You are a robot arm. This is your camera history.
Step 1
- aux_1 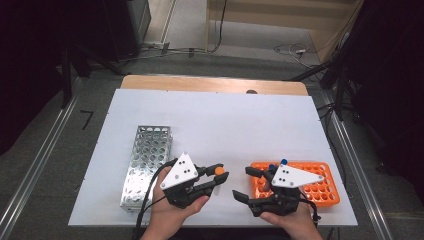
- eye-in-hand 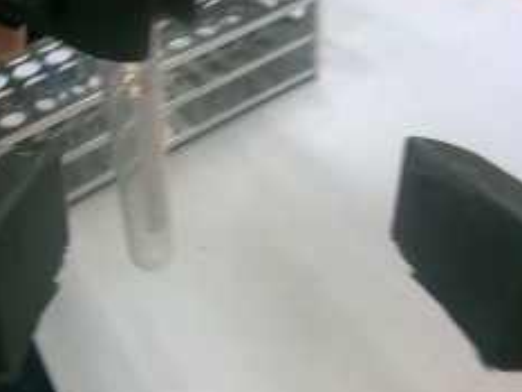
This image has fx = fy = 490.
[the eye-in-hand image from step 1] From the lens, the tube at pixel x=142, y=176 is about 12.9 cm away.
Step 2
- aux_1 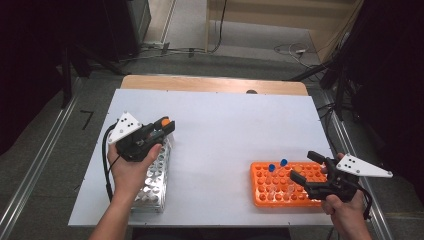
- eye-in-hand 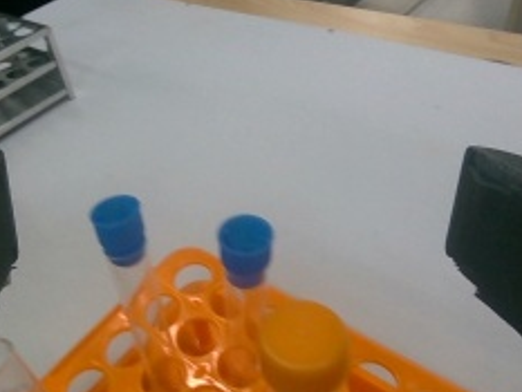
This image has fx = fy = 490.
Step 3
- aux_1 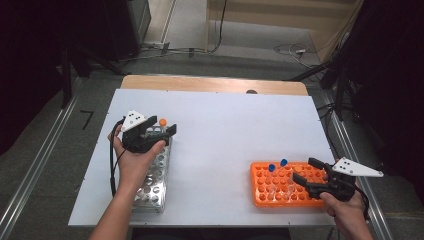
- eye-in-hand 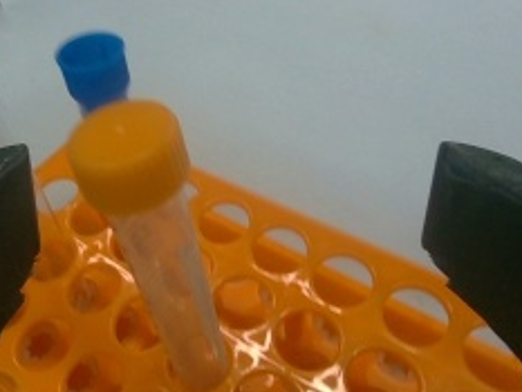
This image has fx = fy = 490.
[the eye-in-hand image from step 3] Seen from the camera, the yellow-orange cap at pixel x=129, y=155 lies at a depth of 7.9 cm.
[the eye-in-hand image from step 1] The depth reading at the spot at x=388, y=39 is 43.4 cm.
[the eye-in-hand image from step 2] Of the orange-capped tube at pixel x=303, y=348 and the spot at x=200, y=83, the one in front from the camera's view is the orange-capped tube at pixel x=303, y=348.
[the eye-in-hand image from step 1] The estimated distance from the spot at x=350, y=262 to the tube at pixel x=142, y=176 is 17.3 cm.
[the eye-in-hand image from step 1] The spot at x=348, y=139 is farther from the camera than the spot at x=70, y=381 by 11.3 cm.
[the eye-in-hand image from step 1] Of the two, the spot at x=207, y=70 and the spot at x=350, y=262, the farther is the spot at x=207, y=70.
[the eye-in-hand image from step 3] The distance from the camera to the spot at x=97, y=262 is 16.5 cm.
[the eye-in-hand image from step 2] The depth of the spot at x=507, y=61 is 47.9 cm.
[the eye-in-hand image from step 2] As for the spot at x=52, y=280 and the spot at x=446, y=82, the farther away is the spot at x=446, y=82.
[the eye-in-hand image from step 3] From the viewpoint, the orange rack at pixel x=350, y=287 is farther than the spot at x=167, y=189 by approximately 7.4 cm.
